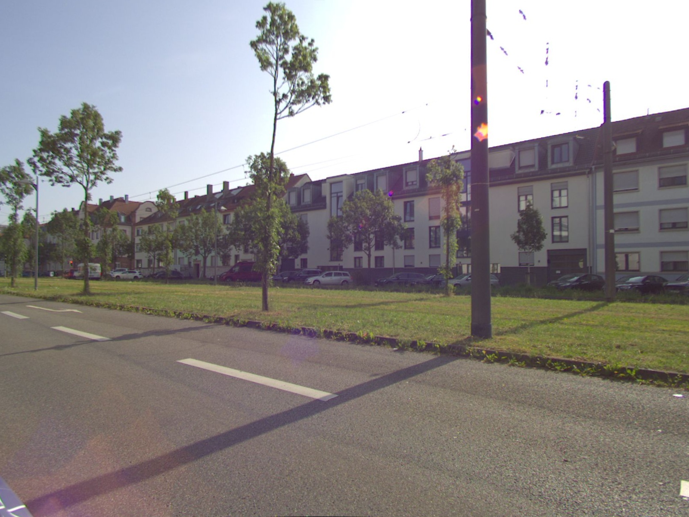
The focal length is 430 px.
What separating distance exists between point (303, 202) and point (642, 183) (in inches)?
1410

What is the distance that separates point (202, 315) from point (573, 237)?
3317cm

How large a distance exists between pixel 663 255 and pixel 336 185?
106 feet

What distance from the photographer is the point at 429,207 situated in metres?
44.2

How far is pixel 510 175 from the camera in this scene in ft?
131

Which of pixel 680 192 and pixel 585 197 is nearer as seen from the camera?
pixel 680 192

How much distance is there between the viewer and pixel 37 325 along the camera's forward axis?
11172mm

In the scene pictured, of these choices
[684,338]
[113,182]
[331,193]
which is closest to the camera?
[684,338]

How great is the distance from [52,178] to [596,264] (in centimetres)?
3707

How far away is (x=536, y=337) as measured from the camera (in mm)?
8015

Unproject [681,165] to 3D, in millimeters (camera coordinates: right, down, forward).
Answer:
(24027, -6461, 32043)

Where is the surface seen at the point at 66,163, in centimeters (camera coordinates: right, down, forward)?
(-1307, -432, 1948)

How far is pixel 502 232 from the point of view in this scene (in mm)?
39555

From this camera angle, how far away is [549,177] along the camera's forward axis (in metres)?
36.9

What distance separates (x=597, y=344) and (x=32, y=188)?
27.7 meters

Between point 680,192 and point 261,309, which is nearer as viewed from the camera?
point 261,309

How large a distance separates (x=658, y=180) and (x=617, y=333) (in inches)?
1207

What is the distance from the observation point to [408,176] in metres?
46.5

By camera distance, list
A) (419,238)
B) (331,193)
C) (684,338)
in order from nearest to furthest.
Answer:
(684,338) < (419,238) < (331,193)

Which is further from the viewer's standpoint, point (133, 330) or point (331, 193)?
point (331, 193)

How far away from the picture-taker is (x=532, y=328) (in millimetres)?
9200

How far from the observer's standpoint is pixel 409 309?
46.5 feet

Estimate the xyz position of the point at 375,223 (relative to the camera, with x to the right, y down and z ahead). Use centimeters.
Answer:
(253, -279, 3569)
